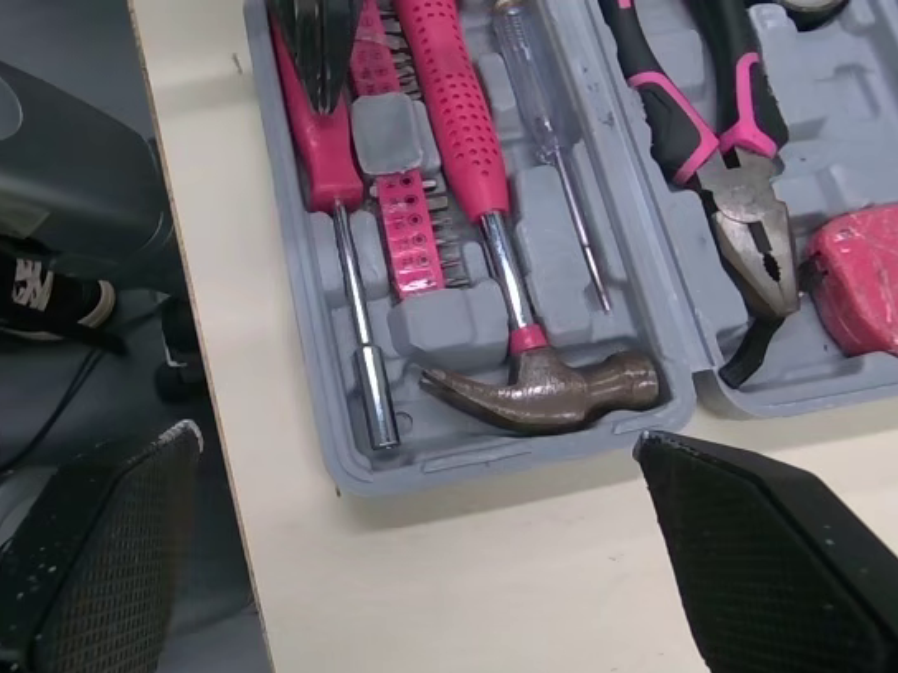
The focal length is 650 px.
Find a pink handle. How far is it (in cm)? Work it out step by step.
Pixel: (459, 114)
Edge pixels: (429, 113), (482, 97)
Apparent size = √((482 − 429)² + (113 − 97)²) = 55 px
Physical size ≈ 2.0 cm
Depth = focal length × physical size / apparent size = 650 × 2.0 / 55 = 23.6 cm
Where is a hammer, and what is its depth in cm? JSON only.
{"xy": [550, 396], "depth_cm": 20.2}
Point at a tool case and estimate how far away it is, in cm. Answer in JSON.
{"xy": [679, 312], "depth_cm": 21.0}
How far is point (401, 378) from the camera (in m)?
0.21
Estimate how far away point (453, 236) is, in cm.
22.3
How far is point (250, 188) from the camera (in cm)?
24.0
